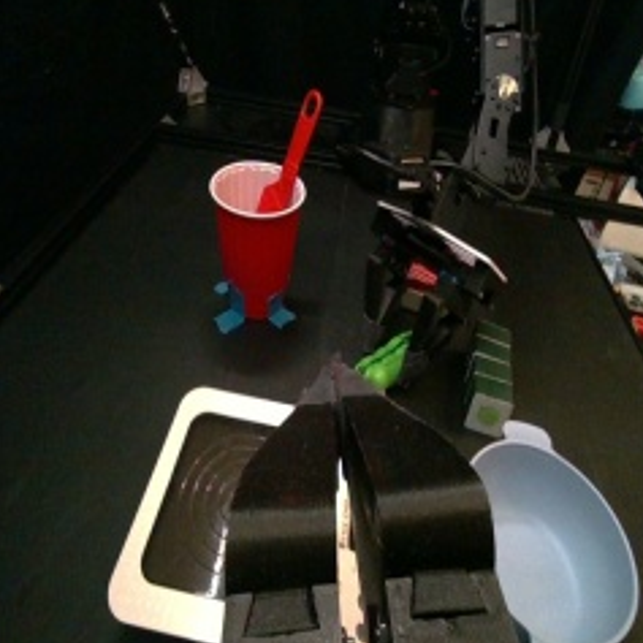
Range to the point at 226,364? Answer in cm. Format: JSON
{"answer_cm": 46.5}
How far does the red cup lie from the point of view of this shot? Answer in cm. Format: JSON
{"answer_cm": 42.3}
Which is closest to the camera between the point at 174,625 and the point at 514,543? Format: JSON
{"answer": "point at 174,625"}
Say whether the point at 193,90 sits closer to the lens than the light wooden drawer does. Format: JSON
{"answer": null}
